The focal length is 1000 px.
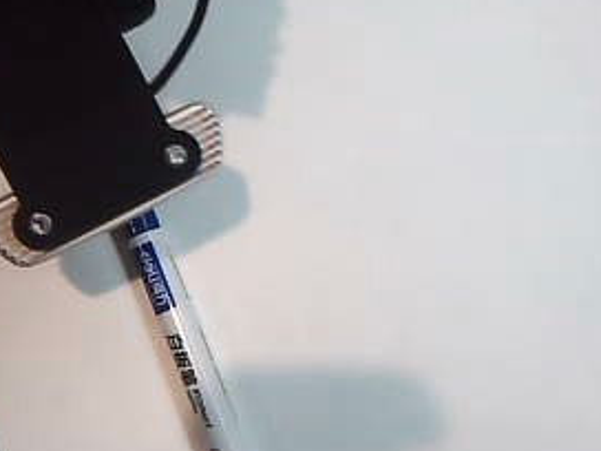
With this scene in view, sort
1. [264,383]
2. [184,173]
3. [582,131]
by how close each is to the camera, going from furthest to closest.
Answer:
[582,131] > [264,383] > [184,173]

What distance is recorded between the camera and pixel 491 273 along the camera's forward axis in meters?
0.433

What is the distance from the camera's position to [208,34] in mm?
432

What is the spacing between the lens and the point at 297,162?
0.429 meters

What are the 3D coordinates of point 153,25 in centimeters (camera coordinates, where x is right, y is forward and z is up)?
(-6.4, 43.0, 8.7)

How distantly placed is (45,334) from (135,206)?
0.132m

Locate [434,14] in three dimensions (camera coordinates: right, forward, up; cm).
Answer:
(6.0, 44.7, 9.4)

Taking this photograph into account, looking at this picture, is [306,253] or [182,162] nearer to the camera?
[182,162]

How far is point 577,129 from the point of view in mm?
447

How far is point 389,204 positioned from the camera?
0.431 metres

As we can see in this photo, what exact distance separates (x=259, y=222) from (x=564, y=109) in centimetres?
14.6

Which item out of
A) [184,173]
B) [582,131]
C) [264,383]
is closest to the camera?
[184,173]

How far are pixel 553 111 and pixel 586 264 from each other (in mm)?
68

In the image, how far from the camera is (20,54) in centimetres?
28.8

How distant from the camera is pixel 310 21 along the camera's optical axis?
17.28 inches

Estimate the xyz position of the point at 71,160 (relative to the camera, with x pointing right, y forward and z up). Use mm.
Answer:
(-66, 289, 19)

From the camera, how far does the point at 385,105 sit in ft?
1.435

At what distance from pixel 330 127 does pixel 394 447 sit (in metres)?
0.136

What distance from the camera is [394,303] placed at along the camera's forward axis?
425 mm

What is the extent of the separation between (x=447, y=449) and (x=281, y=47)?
184 millimetres

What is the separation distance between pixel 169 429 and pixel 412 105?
0.172 metres

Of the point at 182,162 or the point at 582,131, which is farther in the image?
the point at 582,131
